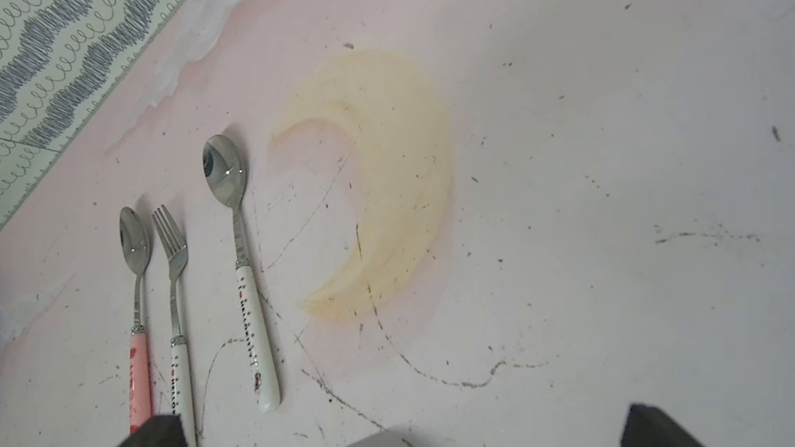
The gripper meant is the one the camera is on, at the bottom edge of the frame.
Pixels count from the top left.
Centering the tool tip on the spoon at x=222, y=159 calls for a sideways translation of five inches to the left.
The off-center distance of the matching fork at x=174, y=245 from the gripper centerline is seven inches to the left.
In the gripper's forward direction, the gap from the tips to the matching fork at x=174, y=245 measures ten inches.
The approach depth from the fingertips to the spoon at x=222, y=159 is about nine inches.
